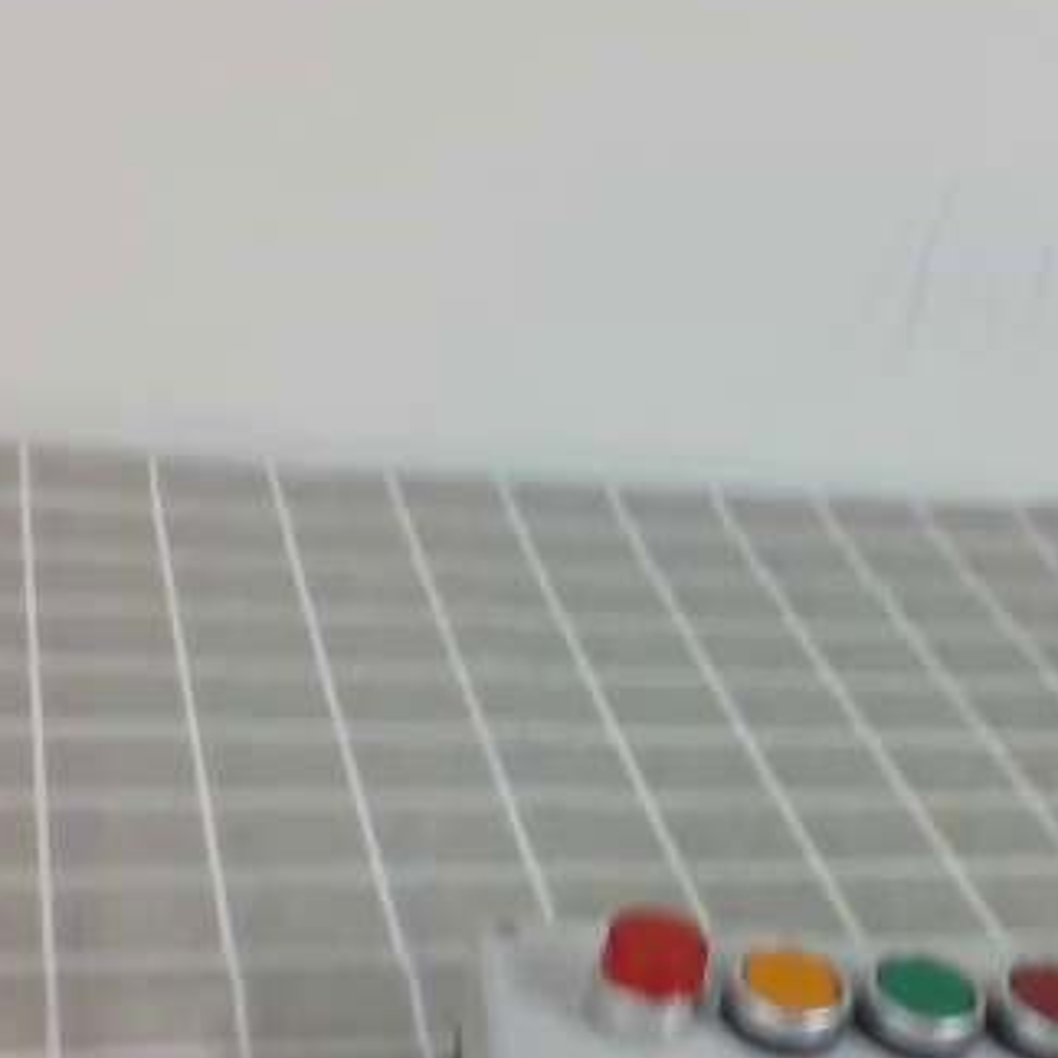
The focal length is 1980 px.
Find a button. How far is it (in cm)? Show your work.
Location: (925, 1007)
Opposite edges: (870, 986), (979, 1030)
Apparent size = √((979 - 870)² + (1030 - 986)²) = 118 px
Actual size ≈ 2.6 cm
Distance from the camera = focal length · actual size / apparent size = 1980 · 2.6 / 118 = 43.6 cm
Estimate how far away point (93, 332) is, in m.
0.775
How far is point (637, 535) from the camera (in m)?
0.807
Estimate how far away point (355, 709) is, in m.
0.666
